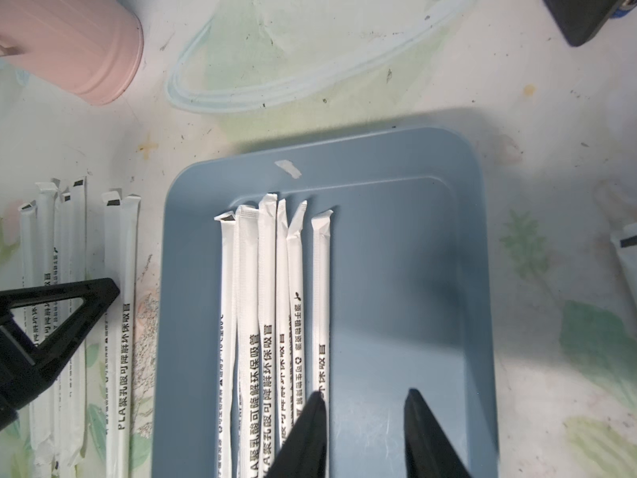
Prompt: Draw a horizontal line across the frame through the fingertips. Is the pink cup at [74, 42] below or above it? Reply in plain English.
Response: The pink cup at [74, 42] appears above the fingertips in the frame.

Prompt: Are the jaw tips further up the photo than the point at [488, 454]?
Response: Yes.

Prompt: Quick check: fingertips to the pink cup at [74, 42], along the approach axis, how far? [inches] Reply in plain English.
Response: Around 7.5 in forward.

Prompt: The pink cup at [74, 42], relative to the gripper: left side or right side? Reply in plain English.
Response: From what I can see, left.

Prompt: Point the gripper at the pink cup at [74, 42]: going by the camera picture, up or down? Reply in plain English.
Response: It's up.

